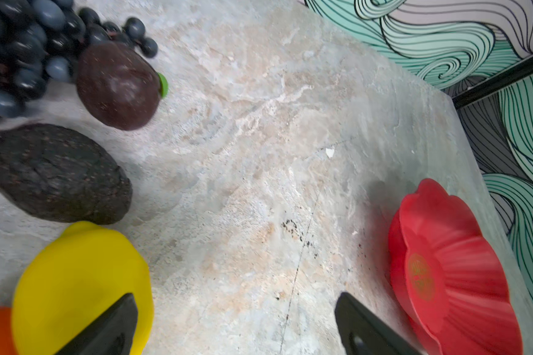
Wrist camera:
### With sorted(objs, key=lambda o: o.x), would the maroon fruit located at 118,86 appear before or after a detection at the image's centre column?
Before.

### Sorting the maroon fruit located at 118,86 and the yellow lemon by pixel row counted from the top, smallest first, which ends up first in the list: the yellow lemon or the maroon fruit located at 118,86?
The maroon fruit.

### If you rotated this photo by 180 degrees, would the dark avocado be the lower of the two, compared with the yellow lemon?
Yes.

